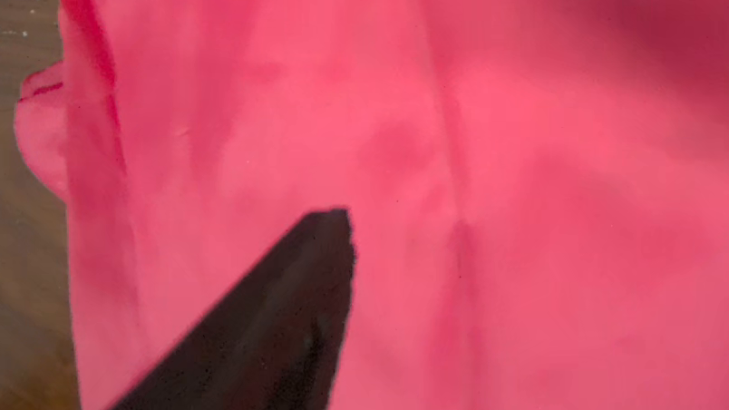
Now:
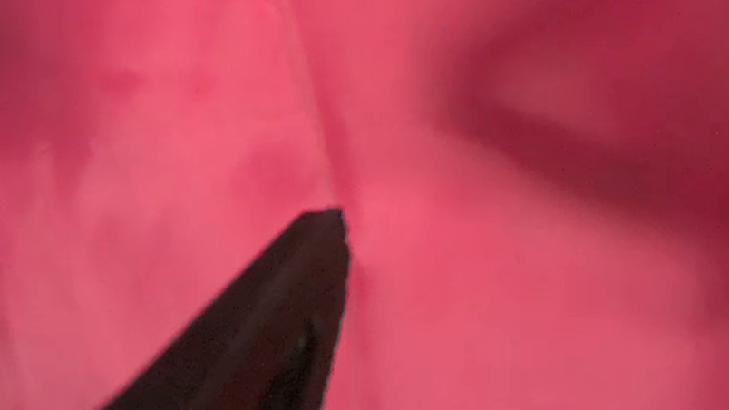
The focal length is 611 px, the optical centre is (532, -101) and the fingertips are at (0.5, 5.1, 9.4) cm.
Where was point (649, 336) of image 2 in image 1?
[712, 278]
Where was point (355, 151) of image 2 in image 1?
[467, 126]
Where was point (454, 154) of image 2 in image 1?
[551, 126]
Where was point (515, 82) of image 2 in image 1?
[605, 67]
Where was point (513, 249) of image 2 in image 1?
[599, 208]
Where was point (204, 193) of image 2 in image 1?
[333, 165]
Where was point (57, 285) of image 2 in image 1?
[189, 252]
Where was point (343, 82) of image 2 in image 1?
[459, 70]
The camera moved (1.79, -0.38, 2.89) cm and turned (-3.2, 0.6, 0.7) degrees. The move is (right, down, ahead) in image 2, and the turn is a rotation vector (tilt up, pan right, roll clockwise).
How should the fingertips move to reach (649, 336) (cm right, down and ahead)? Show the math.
Same point in image 1: (712, 278)
Lens distortion: small
Without the rotation = (712, 278) rotated by (3.2, -0.6, -0.7) degrees = (704, 229)
Shift in y = 229 − 336 = -107 px
Pixels from centre = 229 − (-101) = 330 px
Depth = (focal length × move down − pixels from centre × move ahead) ÷ shift = (611 × (-0.38) − 330 × 2.89) ÷ (-107) = (-232.18 − 953.7) ÷ (-107) = -1185.88 ÷ (-107) = 11.1 cm
Right of the camera ≈ 2.1 cm
Down from the camera ≈ 7.4 cm
Offset = (right, down, depth) − fingertips = (2.1, 7.4, 11.1) − (0.5, 5.1, 9.4) = (1.6, 2.3, 1.7) cm
Would the fingertips close on that exact spot? no
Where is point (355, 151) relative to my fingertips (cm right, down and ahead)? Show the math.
Same point in image 1: (467, 126)
Lens distortion: small
Without the rotation = (467, 126) rotated by (3.2, -0.6, -0.7) degrees = (464, 89)
Shift in x = 464 − 355 = 109 px
Pixels from centre = 464 − 532 = -68 px
Depth = (focal length × move right − pixels from centre × move ahead) ÷ shift = (611 × 1.79 − (-68) × 2.89) ÷ 109 = (1093.69 − (-196.52)) ÷ 109 = 1290.21 ÷ 109 = 11.8 cm
Right of the camera ≈ -3.4 cm
Down from the camera ≈ 4.6 cm
Offset = (right, down, depth) − fingertips = (-3.4, 4.6, 11.8) − (0.5, 5.1, 9.4) = (-3.9, -0.5, 2.4) cm
Would the fingertips close on that exact spot? no
